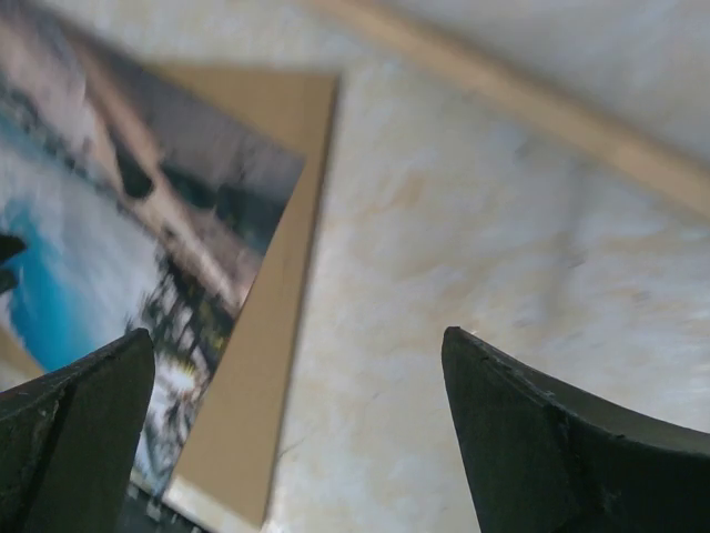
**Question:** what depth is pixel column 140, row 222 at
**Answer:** Depth: 35.0 cm.

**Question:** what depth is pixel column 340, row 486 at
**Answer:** Depth: 30.3 cm.

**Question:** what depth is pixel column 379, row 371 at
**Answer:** Depth: 28.2 cm.

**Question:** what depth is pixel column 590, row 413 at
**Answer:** Depth: 8.7 cm.

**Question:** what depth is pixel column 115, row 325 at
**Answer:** Depth: 37.7 cm.

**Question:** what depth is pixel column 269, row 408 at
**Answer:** Depth: 31.7 cm.

